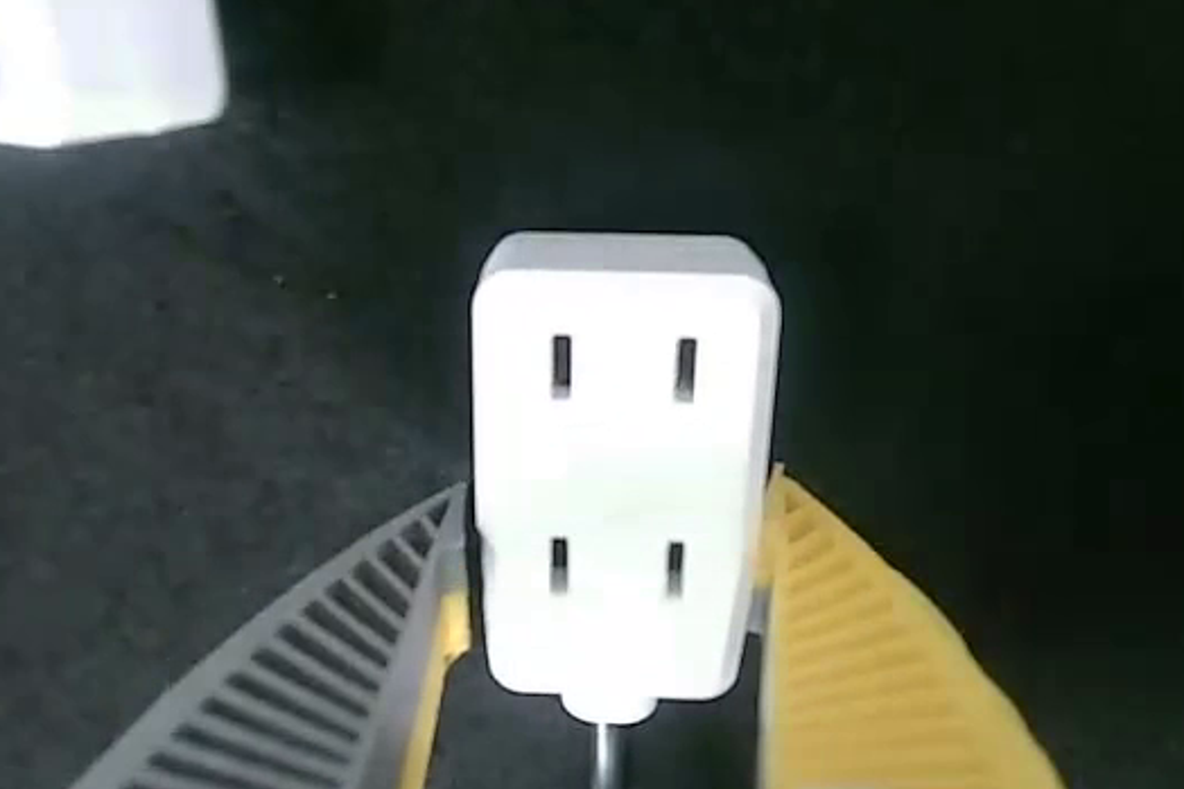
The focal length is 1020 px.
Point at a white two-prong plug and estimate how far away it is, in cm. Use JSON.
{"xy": [624, 349], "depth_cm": 10.2}
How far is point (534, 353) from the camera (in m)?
0.10
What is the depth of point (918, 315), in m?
0.12
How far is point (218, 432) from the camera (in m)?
0.12
